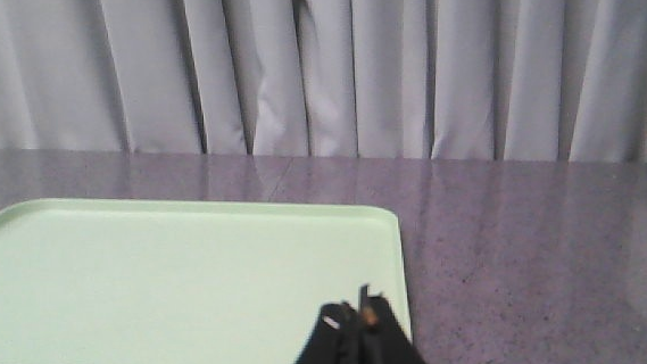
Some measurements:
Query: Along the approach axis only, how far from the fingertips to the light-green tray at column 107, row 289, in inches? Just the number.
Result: 10.4
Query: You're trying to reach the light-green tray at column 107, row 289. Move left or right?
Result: left
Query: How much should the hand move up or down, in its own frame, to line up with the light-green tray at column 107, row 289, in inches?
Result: 5.6 down
